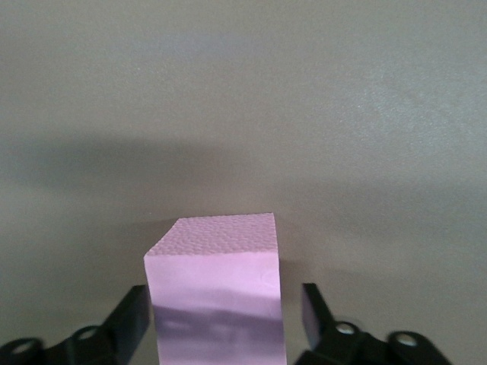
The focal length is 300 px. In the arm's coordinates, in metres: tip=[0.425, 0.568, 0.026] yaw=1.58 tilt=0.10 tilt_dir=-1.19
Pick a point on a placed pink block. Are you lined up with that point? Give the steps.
Placed pink block: at (211, 270)
Where the gripper would land: (225, 290)
Error right in the picture ≈ 0.001 m
Error up in the picture ≈ 0.030 m
Picture right, in the arm's axes = (cos(yaw), sin(yaw)) = (cos(1.58), sin(1.58)) = (-0.009, 1.000)
Picture up, in the arm's axes = (-sin(yaw), cos(yaw)) = (-1.000, -0.009)
Move = error right * picture right + error up * picture up = 0.001 * (-0.009, 1.000) + 0.030 * (-1.000, -0.009) = (-0.030, 0.001) m
New position = tip + move = (0.425, 0.568) + (-0.030, 0.001) = (0.395, 0.569) m
Distance to move = sqrt((-0.030)^2 + 0.001^2) = 0.030 m
Lined up (within 0.02 m)? 0.030 >= 0.02, so no
